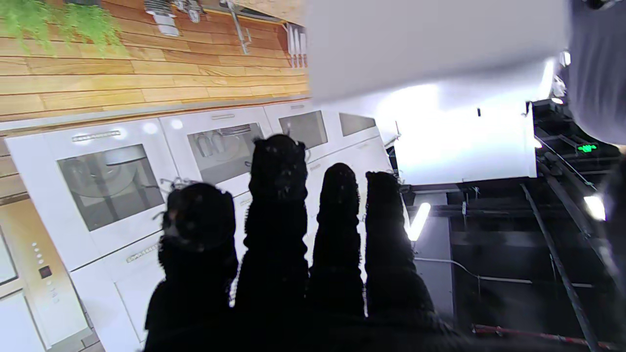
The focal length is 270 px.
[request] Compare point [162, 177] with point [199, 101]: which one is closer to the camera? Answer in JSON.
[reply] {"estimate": "point [162, 177]"}
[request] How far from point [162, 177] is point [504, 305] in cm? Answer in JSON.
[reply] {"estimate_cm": 372.7}
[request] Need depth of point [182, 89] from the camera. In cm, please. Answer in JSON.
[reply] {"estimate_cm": 58.0}
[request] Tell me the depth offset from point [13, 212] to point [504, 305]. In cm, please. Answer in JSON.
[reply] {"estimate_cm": 258.6}
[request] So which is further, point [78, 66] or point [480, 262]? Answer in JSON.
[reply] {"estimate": "point [480, 262]"}
